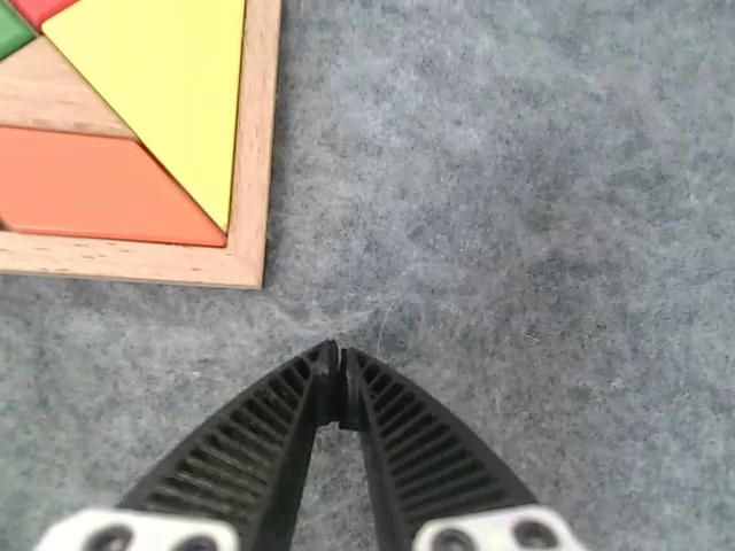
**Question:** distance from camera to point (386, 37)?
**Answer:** 0.156 meters

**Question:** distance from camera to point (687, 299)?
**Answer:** 0.162 meters

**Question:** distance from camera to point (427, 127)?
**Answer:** 0.154 meters

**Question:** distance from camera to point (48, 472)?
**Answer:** 0.124 meters

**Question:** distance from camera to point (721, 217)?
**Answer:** 0.168 meters

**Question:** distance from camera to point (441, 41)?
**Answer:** 0.159 meters

